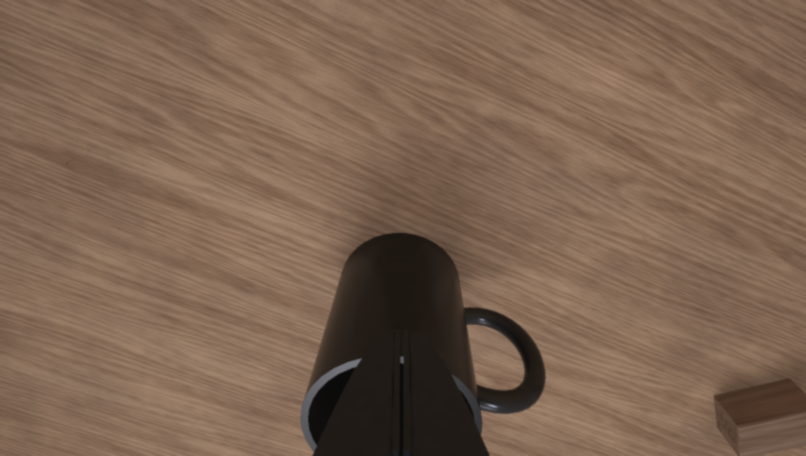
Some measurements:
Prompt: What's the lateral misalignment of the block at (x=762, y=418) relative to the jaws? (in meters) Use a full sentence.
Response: Laterally, the block at (x=762, y=418) lies away from the gripper tips by 0.225 m to the right.

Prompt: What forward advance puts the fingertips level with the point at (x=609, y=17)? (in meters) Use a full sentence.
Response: The remaining forward travel before the fingers are even with the point at (x=609, y=17) is 0.117 m.

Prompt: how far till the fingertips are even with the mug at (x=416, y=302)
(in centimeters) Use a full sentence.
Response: Projected onto the approach axis, the distance from the fingertips to the mug at (x=416, y=302) comes to 5.5 cm.

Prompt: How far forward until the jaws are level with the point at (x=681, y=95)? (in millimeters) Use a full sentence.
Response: Along the gripper's pointing direction, the point at (x=681, y=95) lies ahead of the fingertips by 117 mm.

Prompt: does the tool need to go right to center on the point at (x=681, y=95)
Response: Yep

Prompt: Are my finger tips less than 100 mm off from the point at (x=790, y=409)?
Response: Nope

